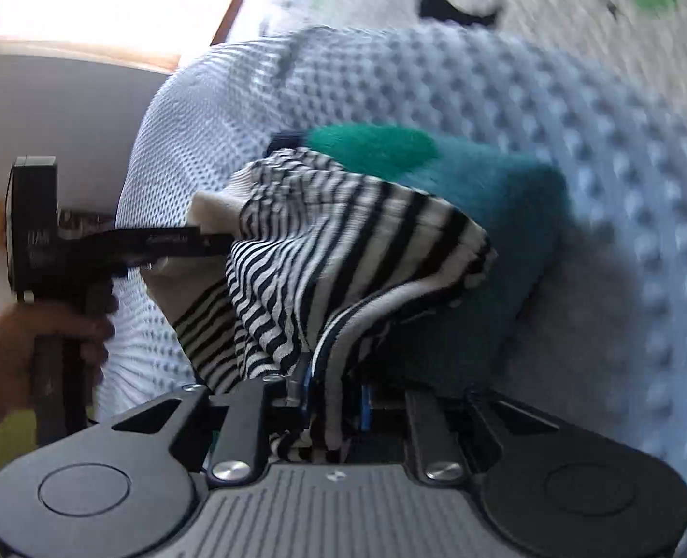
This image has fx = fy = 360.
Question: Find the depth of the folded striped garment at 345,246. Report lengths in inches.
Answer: About 5.1 inches

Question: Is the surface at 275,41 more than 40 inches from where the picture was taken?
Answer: No

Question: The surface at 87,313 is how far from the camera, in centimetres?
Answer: About 26.1 centimetres

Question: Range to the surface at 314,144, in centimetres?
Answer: About 24.0 centimetres

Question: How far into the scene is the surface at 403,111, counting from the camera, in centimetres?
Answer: About 24.1 centimetres

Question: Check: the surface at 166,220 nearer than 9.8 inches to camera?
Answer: No

